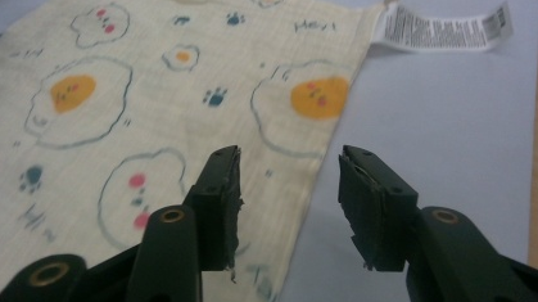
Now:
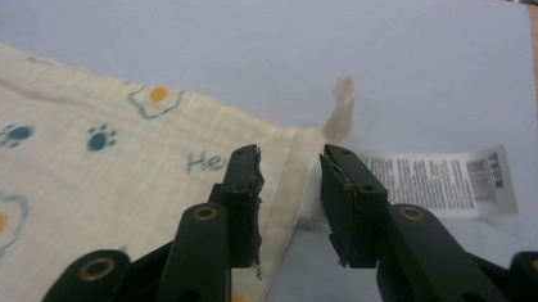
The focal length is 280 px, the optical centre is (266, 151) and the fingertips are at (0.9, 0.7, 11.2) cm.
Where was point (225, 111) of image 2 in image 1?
[314, 2]
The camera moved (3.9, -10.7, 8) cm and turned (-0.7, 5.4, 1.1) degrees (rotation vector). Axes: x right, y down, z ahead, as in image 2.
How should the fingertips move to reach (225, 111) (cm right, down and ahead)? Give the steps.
Match in image 1: (314, 2)
Lens distortion: small
Without the rotation = (314, 2) rotated by (0.7, -5.4, -1.1) degrees = (285, -1)
Disparity in y = -1 - 111 = -112 px
Pixels from centre = -1 - 151 = -152 px
Depth = (focal length * move down - pixels from centre * move ahead) / disparity = (280 * (-10.7) - (-152) * 8) / (-112) = (-2996 - (-1216)) / (-112) = -1780 / (-112) = 15.9 cm
Right of the camera = (x - centre x) * depth / focal length = (225 - 266) * 15.9 / 280 = -2.3 cm
Down from the camera = (y - centre y) * depth / focal length = (111 - 151) * 15.9 / 280 = -2.3 cm
Offset = (right, down, depth) - fingertips = (-2.3, -2.3, 15.9) - (0.9, 0.7, 11.2) = (-3.2, -3.0, 4.7) cm
Would the fingertips close on that exact spot? no
